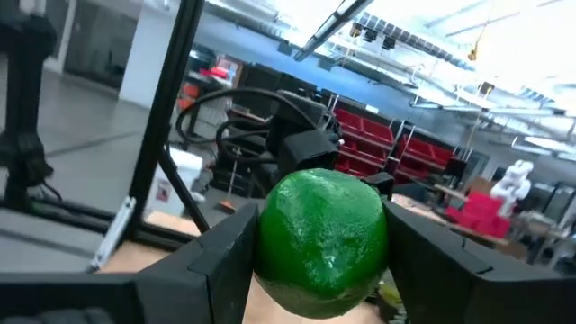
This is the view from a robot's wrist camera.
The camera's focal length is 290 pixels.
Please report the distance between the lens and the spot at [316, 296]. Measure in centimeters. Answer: about 7.9 cm
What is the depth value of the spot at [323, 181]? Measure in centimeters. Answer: about 9.5 cm
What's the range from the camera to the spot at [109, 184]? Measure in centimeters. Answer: about 241.6 cm
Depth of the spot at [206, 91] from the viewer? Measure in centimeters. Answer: about 232.9 cm
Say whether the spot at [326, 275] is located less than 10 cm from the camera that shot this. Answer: yep
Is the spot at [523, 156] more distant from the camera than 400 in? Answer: nope
